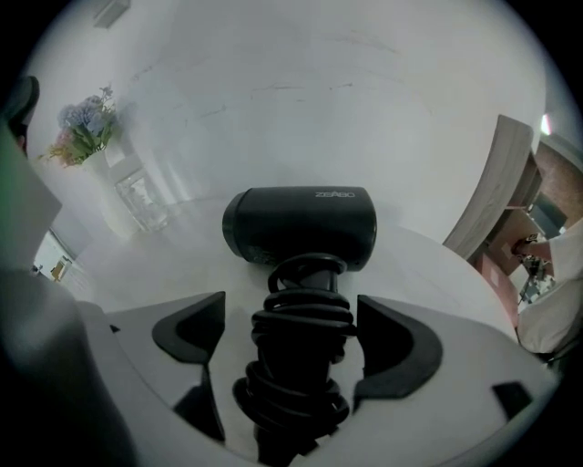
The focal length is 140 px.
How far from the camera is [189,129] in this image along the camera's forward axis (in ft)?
0.637

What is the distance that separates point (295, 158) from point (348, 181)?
12.5 centimetres

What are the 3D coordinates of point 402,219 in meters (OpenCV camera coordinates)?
(0.322, -0.033, 0.337)

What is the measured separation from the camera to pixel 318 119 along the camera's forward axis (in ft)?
0.651

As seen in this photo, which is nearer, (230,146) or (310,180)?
(230,146)

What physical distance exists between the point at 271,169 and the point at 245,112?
115 millimetres

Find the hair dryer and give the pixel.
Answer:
(301, 223)

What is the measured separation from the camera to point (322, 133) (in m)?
0.215

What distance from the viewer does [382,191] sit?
292 mm

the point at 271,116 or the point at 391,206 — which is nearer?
the point at 271,116

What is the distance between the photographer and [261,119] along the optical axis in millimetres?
198

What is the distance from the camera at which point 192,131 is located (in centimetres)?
19.7

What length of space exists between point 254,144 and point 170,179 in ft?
0.746

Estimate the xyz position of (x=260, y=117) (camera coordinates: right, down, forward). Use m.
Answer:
(-0.052, -0.195, 0.195)

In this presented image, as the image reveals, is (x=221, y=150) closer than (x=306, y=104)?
No

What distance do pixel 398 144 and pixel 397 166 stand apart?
49 millimetres

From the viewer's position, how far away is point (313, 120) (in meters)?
0.200

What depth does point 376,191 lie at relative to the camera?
0.293 meters
